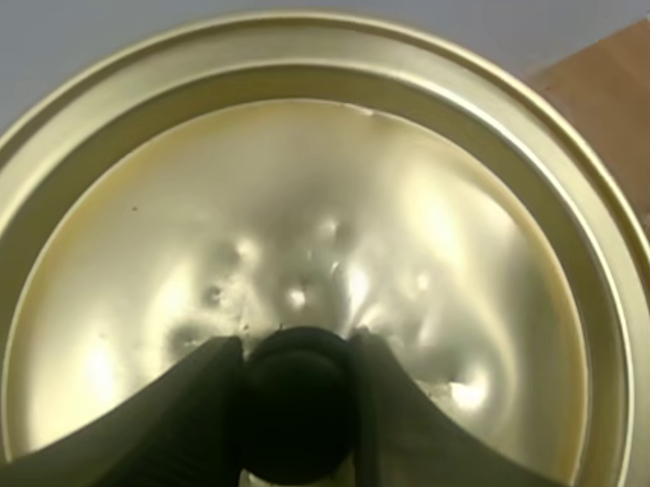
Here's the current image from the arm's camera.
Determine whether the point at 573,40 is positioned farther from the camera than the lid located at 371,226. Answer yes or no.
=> yes
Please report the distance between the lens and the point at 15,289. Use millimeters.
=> 151 millimeters
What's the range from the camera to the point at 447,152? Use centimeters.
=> 15.5 centimeters
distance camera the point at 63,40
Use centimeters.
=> 24.8 centimeters
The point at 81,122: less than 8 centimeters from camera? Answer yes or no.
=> no
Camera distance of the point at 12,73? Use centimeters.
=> 24.9 centimeters
